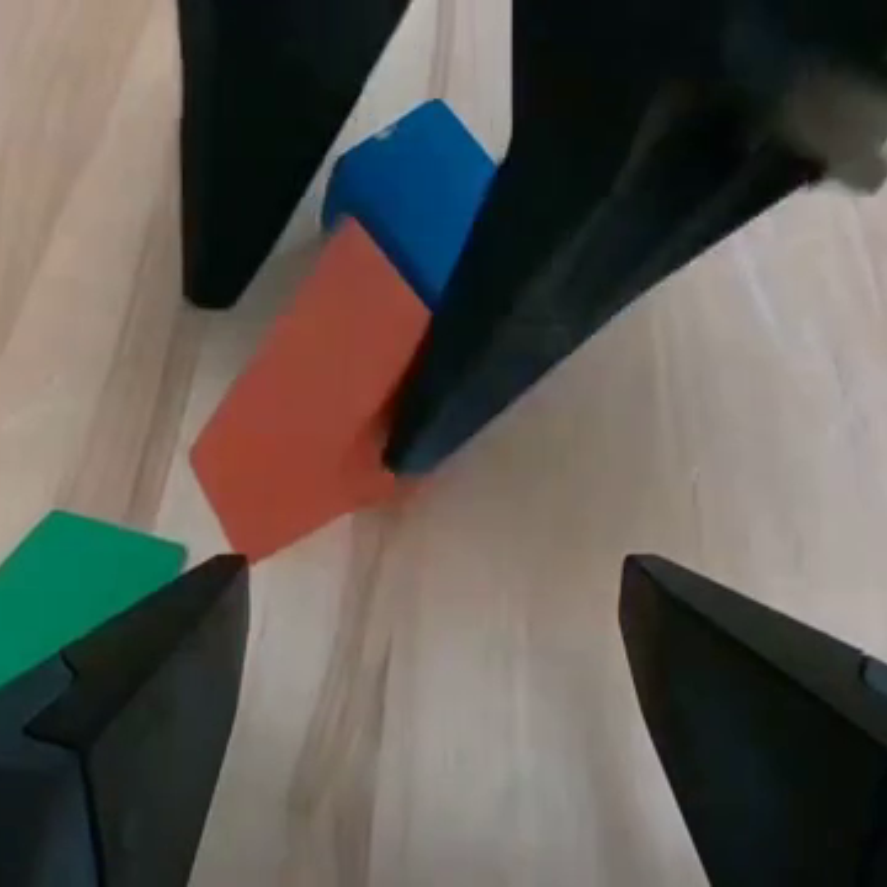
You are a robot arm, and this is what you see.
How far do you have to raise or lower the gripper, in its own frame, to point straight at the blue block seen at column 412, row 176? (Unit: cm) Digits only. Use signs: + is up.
5.0
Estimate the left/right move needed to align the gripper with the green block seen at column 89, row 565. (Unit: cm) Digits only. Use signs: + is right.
-5.9
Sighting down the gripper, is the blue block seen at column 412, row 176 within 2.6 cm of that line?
no
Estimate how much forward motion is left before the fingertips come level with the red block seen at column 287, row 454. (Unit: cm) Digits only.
3.5
